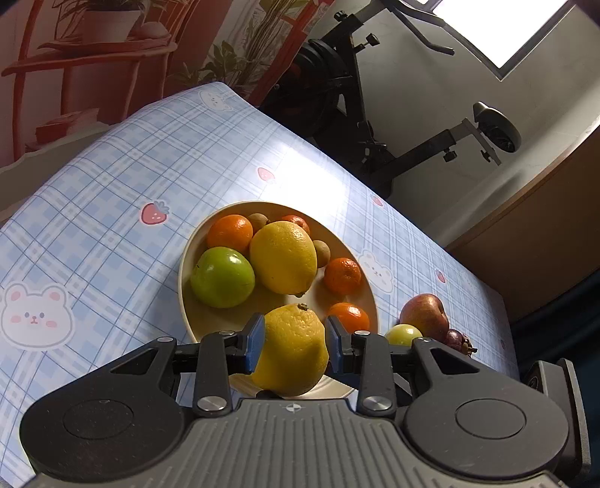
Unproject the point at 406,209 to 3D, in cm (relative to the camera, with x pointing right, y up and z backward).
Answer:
(56.5, 23.3, -133.0)

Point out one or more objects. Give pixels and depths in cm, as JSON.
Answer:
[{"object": "yellow lemon", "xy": [294, 351], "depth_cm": 14.5}, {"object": "red apple", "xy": [425, 315], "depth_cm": 28.5}, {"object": "exercise bike", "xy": [356, 94], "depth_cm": 91.8}, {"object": "beige plate", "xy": [183, 270], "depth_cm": 19.2}, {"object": "mangosteen", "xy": [459, 339], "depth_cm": 29.4}, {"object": "green apple", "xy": [223, 277], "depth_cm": 18.8}]

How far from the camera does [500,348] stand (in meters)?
0.473

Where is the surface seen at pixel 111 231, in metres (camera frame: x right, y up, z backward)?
(-0.154, 0.020, -0.199)

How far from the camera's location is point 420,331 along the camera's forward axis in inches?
11.16

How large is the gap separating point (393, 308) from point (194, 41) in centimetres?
79.0

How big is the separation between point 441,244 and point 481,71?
0.803 meters

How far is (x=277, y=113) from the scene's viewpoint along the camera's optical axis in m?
1.112

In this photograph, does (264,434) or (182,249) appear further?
(182,249)

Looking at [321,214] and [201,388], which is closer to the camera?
[201,388]

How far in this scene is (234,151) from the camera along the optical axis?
33.6 centimetres

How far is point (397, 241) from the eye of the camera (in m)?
0.435

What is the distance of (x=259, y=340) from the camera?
0.125m

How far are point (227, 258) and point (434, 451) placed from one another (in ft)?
0.567

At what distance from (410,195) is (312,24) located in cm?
90.3

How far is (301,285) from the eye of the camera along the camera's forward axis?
0.227 meters

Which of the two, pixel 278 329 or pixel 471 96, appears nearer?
pixel 278 329

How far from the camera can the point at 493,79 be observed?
78.6cm
